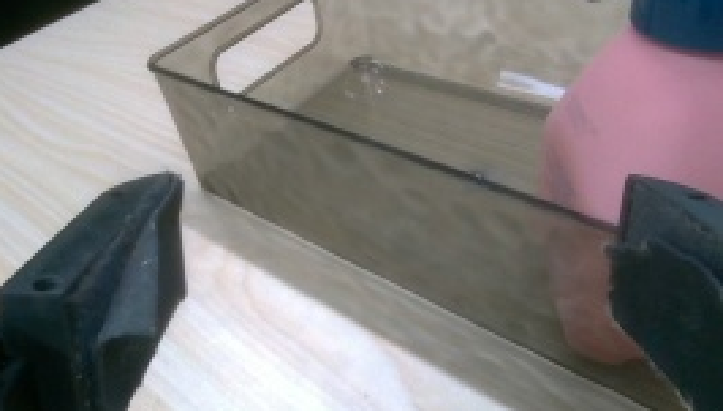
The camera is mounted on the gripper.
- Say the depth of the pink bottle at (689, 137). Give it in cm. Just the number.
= 14.8
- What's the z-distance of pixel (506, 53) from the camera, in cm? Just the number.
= 32.7
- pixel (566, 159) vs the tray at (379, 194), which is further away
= tray at (379, 194)
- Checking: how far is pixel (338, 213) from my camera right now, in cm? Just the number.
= 24.2
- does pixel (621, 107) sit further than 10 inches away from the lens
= no
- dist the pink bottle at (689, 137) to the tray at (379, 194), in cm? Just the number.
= 10.1
